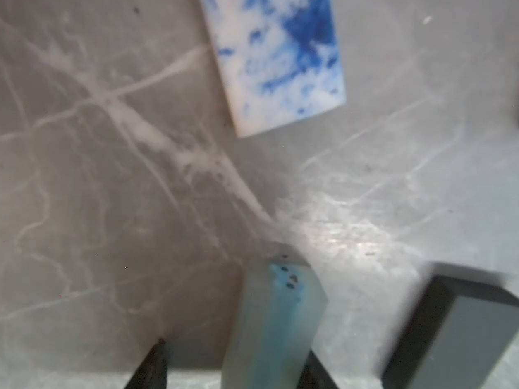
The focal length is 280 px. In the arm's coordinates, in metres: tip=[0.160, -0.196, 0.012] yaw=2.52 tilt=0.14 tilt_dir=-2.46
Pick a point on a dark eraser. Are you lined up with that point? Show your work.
Dark eraser: pixel (468, 318)
Where the gripper would land: (232, 353)
Offset right in the image ≈ 0.067 m
Offset up in the image ≈ 0.022 m
Image right, in the arm's axes = (cos(yaw), sin(yaw)) = (cos(2.52), sin(2.52)) = (-0.813, 0.582)
Image up, in the arm's axes = (-sin(yaw), cos(yaw)) = (-0.582, -0.813)
Move = offset right × image right + offset up × image up = 0.067 × (-0.813, 0.582) + 0.022 × (-0.582, -0.813) = (-0.067, 0.021) m
Target = tip + move = (0.160, -0.196) + (-0.067, 0.021) = (0.093, -0.175) m
Length of the move = √((-0.067)² + 0.021²) = 0.070 m
Lined up (within 0.02 m)? 0.070 ≥ 0.02, so no
